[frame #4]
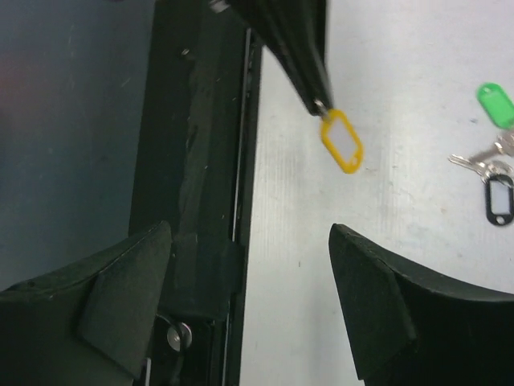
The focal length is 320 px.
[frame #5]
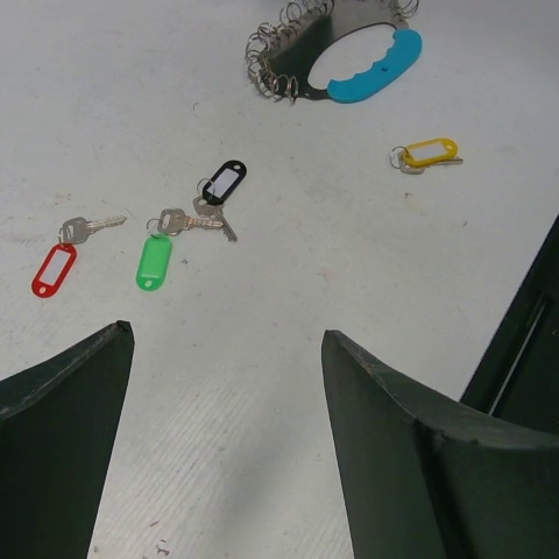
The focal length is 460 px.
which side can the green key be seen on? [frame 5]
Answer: left
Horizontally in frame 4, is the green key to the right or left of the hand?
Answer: right
